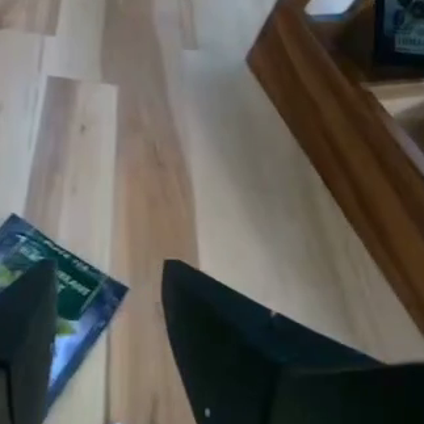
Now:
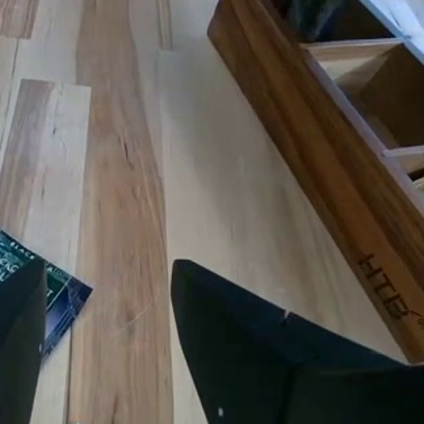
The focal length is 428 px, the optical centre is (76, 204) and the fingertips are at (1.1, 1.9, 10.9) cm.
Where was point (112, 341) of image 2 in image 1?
[149, 340]
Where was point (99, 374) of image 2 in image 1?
[136, 374]
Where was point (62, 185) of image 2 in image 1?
[93, 184]
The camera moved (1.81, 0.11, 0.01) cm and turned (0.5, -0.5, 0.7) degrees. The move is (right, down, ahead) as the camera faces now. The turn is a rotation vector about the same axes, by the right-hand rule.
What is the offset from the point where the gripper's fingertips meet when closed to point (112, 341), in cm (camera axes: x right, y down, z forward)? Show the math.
Match in image 1: (149, 340)
Lens distortion: small
Corrected for the turn = (149, 340) rotated by (-0.5, 0.5, -0.7) degrees = (155, 343)
Disparity in x = 155 - 112 = 43 px
Pixels from centre = 155 - 76 = 79 px
Depth = (focal length × move right - pixels from centre × move ahead) / disparity = (428 × 1.81 - 79 × 0.01) / 43 = (774.68 - 0.79) / 43 = 773.89 / 43 = 18.0 cm
Right of the camera = (x - centre x) × depth / focal length = (112 - 76) × 18.0 / 428 = 1.5 cm
Down from the camera = (y - centre y) × depth / focal length = (341 - 204) × 18.0 / 428 = 5.8 cm
Offset = (right, down, depth) - fingertips = (1.5, 5.8, 18.0) - (1.1, 1.9, 10.9) = (0.4, 3.9, 7.1) cm
Is that point where the fingertips would close? no
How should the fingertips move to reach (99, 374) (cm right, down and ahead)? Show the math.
Match in image 1: (136, 374)
Lens distortion: small
Corrected for the turn = (136, 374) rotated by (-0.5, 0.5, -0.7) degrees = (142, 378)
Disparity in x = 142 - 99 = 43 px
Pixels from centre = 142 - 76 = 66 px
Depth = (focal length × move right - pixels from centre × move ahead) / disparity = (428 × 1.81 - 66 × 0.01) / 43 = (774.68 - 0.66) / 43 = 774.02 / 43 = 18.0 cm
Right of the camera = (x - centre x) × depth / focal length = (99 - 76) × 18.0 / 428 = 1.0 cm
Down from the camera = (y - centre y) × depth / focal length = (374 - 204) × 18.0 / 428 = 7.1 cm
Offset = (right, down, depth) - fingertips = (1.0, 7.1, 18.0) - (1.1, 1.9, 10.9) = (-0.1, 5.2, 7.1) cm
Is that point where the fingertips would close? no
